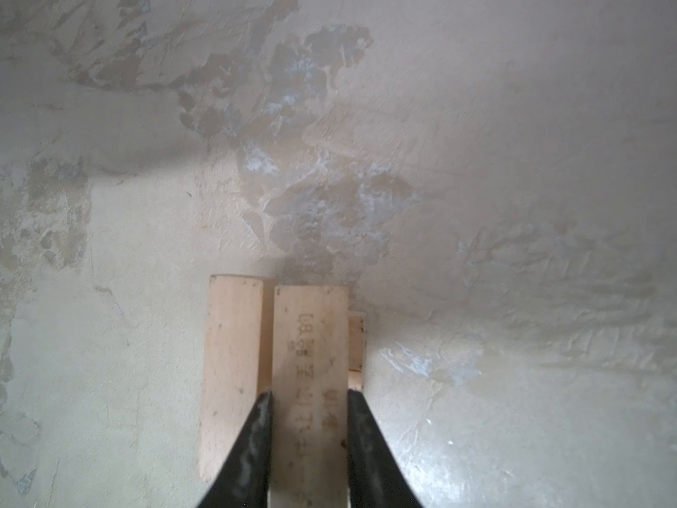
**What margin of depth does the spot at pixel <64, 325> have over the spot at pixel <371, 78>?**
By about 3.9 cm.

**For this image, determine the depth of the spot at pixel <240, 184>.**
Estimated at 17.1 cm.

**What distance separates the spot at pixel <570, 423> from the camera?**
Close to 13.7 cm.

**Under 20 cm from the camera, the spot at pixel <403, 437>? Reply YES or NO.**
YES

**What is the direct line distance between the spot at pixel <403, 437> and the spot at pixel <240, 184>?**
15.8 cm or so.

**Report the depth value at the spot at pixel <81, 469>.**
It's roughly 19.0 cm from the lens.

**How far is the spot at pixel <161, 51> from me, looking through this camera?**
The depth is 18.6 cm.

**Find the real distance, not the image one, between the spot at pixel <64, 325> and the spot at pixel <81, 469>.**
Around 9.7 cm, point to point.

